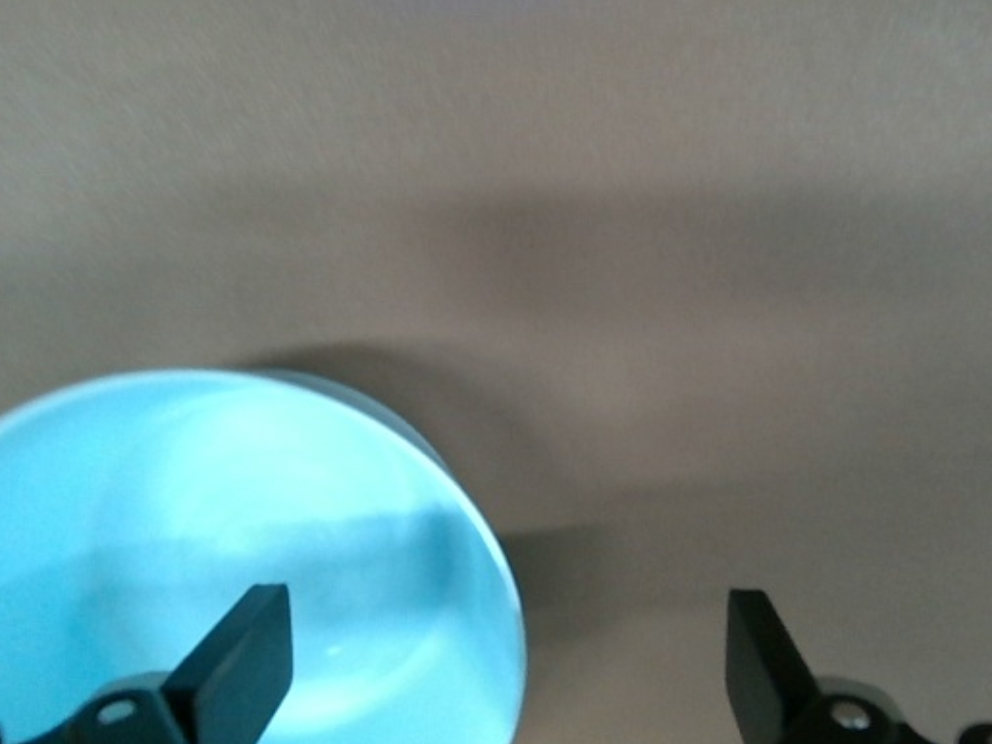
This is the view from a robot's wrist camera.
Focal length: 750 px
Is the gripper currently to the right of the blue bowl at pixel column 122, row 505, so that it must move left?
Yes.
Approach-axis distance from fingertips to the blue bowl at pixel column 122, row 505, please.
That'd be 0.5 in.
